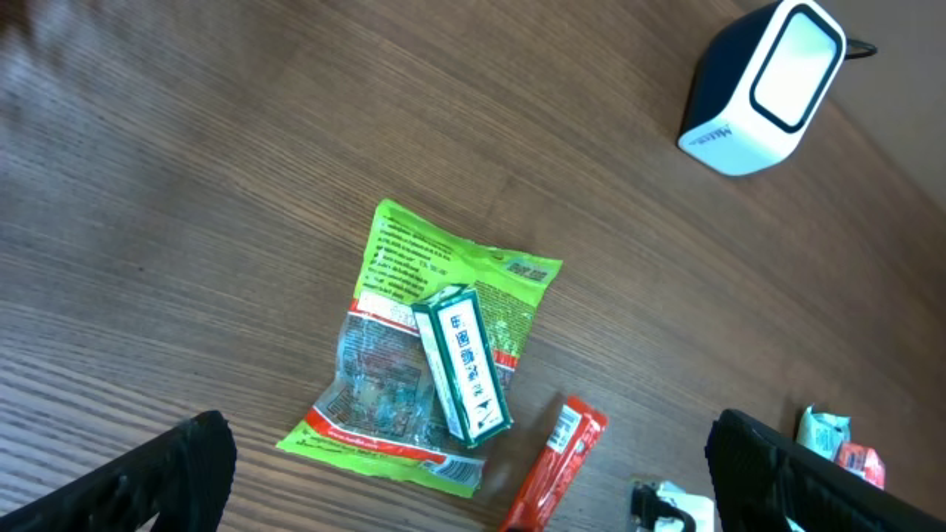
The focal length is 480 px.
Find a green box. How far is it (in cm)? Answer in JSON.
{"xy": [448, 315], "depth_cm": 28.4}
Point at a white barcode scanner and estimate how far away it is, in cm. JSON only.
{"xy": [773, 58], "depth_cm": 37.2}
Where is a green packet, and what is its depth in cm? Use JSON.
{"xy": [373, 429], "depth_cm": 28.2}
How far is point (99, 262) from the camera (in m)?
0.253
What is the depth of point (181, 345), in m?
0.268
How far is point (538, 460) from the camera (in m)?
0.363
